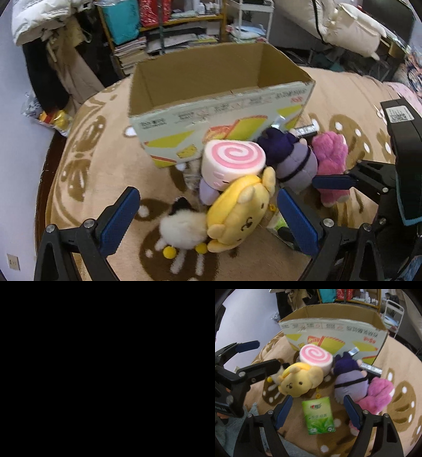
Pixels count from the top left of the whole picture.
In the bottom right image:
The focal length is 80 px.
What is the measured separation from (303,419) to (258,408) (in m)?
0.178

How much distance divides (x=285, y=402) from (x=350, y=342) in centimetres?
15.0

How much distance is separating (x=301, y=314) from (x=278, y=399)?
296mm

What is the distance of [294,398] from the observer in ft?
0.652

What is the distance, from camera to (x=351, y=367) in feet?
0.483

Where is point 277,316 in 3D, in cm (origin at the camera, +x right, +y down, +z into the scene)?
(-54.1, -76.6, 74.1)

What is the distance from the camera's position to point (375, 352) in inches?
4.91

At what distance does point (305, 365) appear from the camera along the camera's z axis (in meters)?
0.157

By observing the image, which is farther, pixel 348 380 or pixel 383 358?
pixel 383 358

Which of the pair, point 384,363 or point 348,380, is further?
point 384,363

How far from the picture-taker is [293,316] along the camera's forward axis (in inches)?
7.58

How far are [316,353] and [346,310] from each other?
17.7cm

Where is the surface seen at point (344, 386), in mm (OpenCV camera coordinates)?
(47, 20, 138)

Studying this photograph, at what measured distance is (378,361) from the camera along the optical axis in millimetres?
187

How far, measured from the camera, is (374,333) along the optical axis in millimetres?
92

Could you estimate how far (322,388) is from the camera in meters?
0.192
